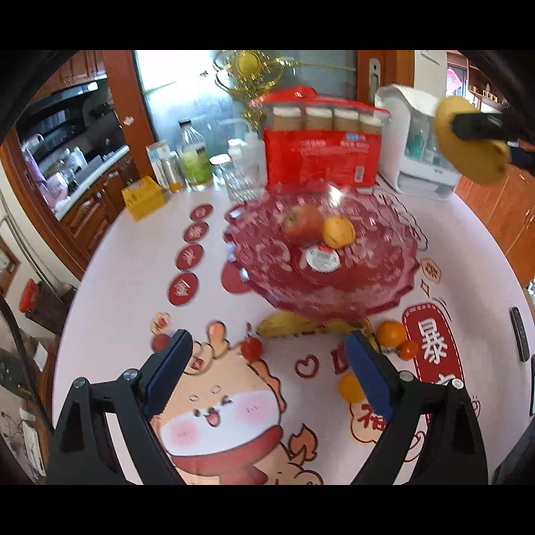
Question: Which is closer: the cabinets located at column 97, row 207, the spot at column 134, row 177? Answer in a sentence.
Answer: The cabinets located at column 97, row 207 are closer to the camera.

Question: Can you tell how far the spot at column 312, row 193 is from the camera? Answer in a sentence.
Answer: The depth is 0.348 metres.

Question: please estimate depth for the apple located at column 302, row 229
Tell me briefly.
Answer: 0.291 metres or so.

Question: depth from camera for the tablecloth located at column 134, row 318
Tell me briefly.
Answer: 0.282 metres or so.

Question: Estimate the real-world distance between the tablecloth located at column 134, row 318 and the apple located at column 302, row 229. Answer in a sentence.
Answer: They're about 0.302 metres apart.

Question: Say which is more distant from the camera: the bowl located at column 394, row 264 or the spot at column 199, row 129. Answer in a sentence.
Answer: The spot at column 199, row 129 is further.

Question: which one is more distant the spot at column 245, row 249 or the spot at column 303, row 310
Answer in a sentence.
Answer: The spot at column 245, row 249, it's more distant.

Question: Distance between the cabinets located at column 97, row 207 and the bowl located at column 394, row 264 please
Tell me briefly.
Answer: About 1.629 metres, straight-line.

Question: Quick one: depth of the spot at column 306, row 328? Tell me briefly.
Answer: Looks like 0.234 metres.

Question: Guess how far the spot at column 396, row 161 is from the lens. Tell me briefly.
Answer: Depth: 0.368 metres.

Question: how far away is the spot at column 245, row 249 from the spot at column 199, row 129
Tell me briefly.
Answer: About 0.449 metres apart.

